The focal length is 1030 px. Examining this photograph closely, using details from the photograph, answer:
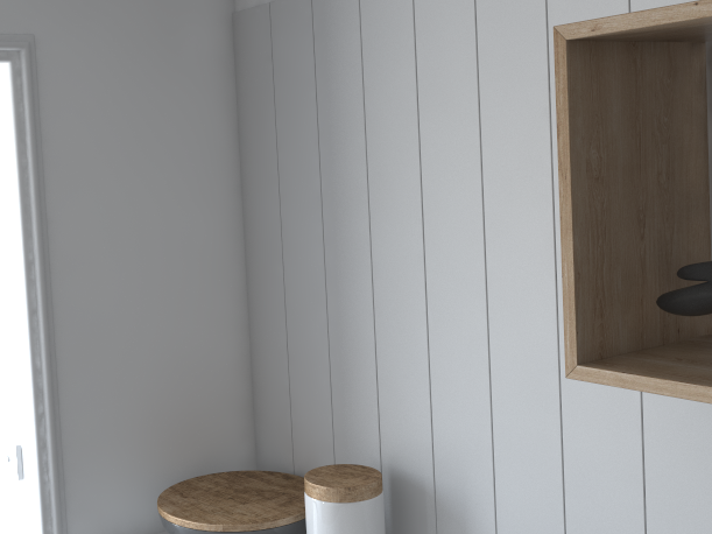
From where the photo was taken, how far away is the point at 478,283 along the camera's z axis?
1.90 metres

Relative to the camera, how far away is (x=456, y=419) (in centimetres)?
198

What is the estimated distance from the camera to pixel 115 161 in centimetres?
223

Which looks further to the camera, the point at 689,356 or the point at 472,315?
the point at 472,315

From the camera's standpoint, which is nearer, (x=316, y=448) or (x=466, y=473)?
(x=466, y=473)

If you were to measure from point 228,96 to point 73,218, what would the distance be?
49 centimetres

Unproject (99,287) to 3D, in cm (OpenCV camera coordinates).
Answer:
(-56, 5, 222)

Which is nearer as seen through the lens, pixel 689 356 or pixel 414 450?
pixel 689 356

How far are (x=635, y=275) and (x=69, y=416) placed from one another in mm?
1279

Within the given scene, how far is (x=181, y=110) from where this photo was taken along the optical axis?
2.33 meters

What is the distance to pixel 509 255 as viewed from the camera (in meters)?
1.84

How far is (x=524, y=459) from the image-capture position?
73.4 inches

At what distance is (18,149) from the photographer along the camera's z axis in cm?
209

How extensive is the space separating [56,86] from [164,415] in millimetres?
787

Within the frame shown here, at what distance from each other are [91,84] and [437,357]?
94 centimetres

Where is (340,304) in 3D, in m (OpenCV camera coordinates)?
(-0.03, 0.08, 2.21)

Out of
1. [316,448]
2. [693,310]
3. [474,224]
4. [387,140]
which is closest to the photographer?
[693,310]

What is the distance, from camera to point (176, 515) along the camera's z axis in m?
2.12

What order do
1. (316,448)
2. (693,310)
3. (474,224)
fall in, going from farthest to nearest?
(316,448)
(474,224)
(693,310)

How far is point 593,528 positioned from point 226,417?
98 centimetres

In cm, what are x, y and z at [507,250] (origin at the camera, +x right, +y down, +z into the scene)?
(26, -3, 184)

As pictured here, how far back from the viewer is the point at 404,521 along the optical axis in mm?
2124

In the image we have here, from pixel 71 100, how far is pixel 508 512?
121 cm
